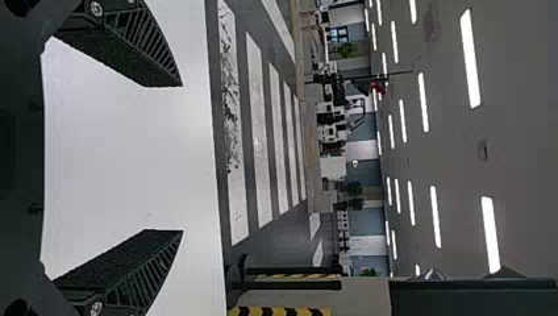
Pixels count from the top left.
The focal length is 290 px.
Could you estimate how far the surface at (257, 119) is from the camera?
That's 3.41 meters.

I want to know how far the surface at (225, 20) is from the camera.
Estimated at 2.69 meters.

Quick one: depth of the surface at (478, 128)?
The surface at (478, 128) sits about 3.66 meters away.

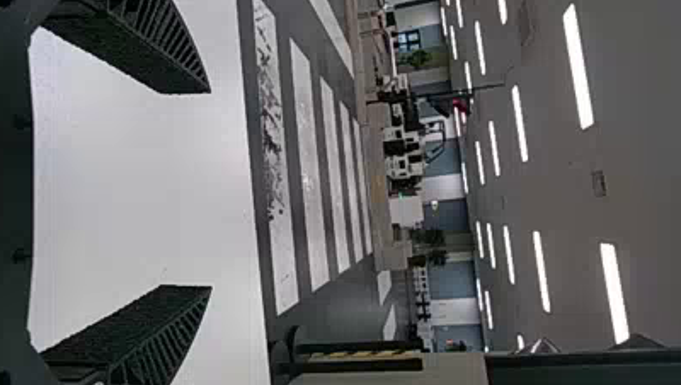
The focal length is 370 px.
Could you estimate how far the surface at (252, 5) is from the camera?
That's 2.55 meters.

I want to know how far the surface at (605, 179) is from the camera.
Estimated at 3.45 meters.

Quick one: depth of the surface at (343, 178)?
The surface at (343, 178) sits about 4.78 meters away.

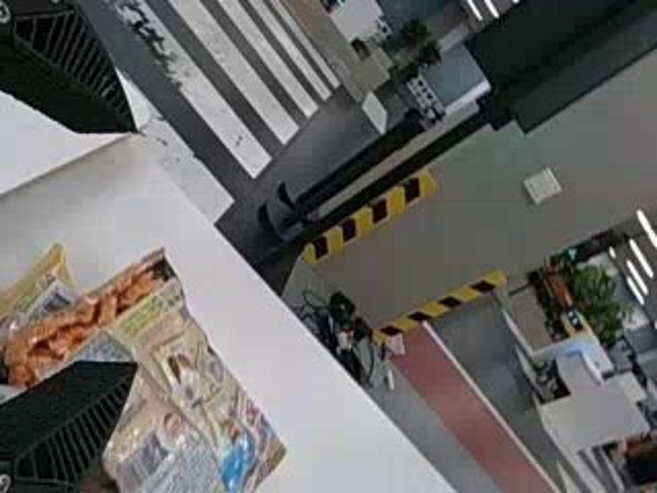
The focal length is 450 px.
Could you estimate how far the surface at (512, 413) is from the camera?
That's 4.50 meters.

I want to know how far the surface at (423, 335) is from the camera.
Estimated at 2.80 meters.

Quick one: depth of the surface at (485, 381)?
The surface at (485, 381) sits about 4.34 meters away.

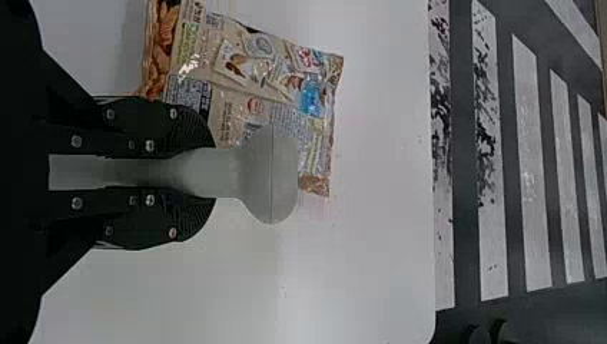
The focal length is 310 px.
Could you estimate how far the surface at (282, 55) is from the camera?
That's 0.31 meters.

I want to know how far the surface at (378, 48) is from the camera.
Estimated at 0.48 meters.

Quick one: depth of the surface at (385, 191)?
The surface at (385, 191) sits about 0.45 meters away.

